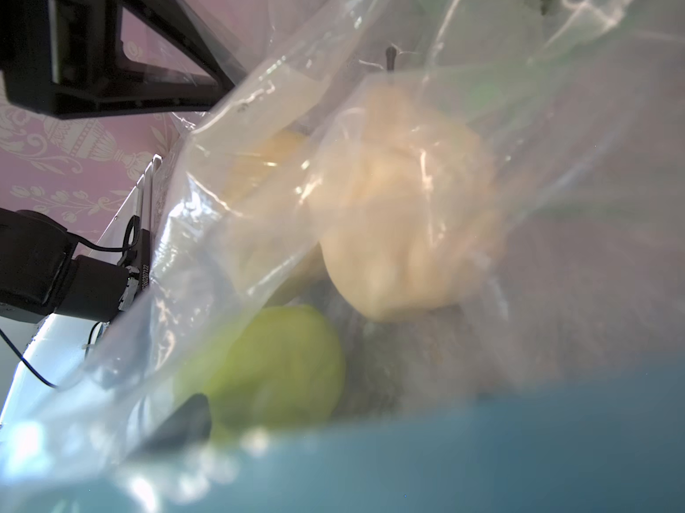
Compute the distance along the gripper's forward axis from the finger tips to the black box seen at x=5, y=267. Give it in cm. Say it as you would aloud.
Sixteen centimetres.
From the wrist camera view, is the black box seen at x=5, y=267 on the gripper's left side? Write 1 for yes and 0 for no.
1
